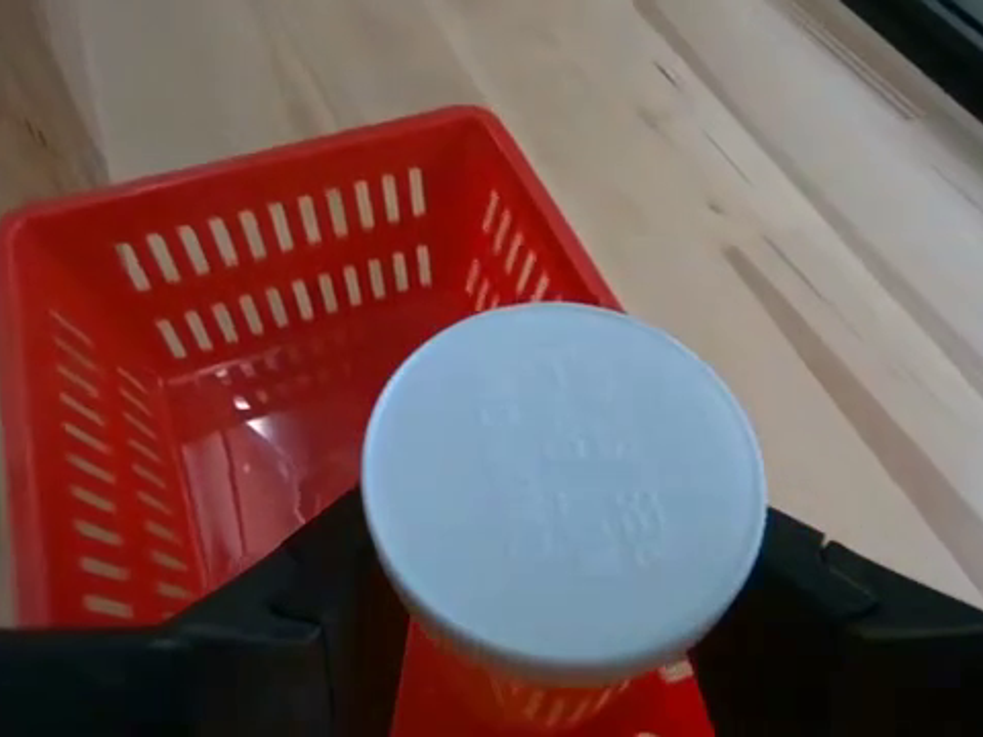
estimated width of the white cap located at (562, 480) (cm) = 4.3
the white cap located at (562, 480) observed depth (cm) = 7.1
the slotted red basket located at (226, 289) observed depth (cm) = 16.6
